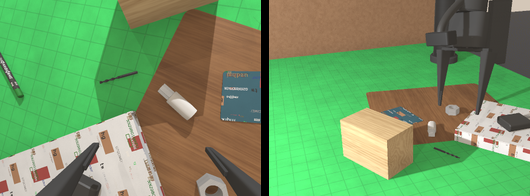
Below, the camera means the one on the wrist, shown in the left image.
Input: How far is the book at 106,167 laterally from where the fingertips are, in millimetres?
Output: left by 47 mm
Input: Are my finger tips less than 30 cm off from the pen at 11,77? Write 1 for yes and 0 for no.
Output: 1
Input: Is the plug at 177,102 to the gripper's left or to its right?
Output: right
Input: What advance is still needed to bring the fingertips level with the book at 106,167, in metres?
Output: about 0.019 m
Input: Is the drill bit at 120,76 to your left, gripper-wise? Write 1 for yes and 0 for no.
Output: 1
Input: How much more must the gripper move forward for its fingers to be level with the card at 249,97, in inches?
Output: about 1.5 in
